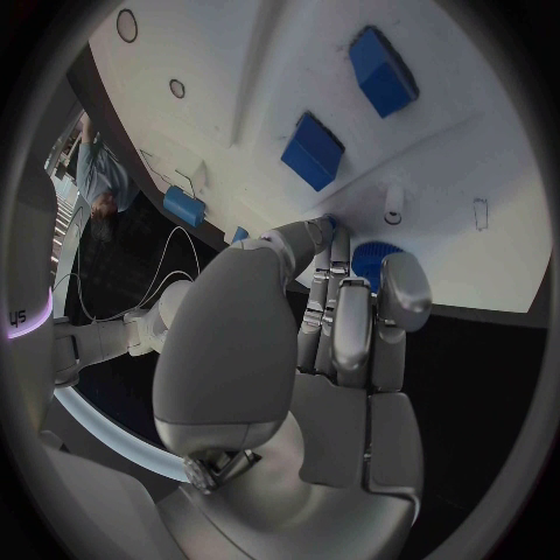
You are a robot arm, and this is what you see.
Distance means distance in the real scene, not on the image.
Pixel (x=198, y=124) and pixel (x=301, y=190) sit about 7.8 centimeters from each other.
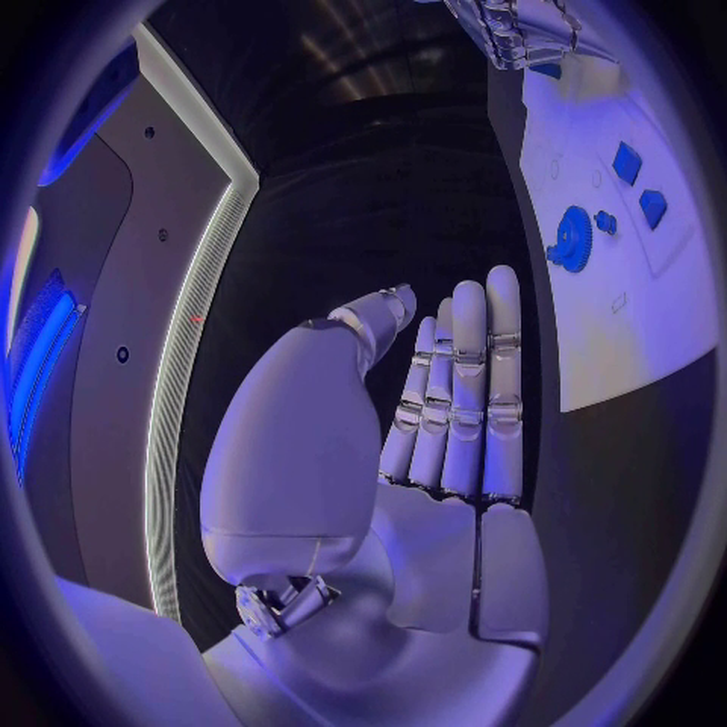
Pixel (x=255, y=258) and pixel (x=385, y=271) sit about 88.3 centimeters from each other.
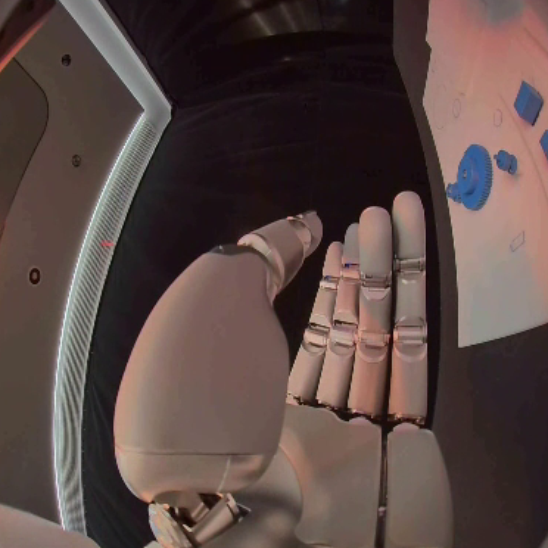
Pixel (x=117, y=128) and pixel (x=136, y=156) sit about 24.7 centimeters from each other.
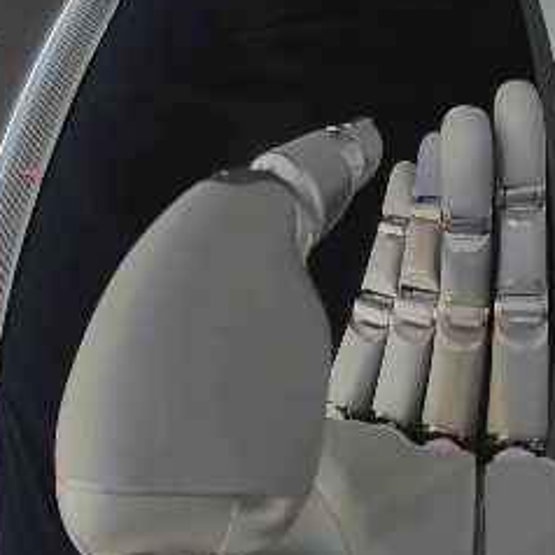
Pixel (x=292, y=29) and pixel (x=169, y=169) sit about 52.7 centimeters from each other.
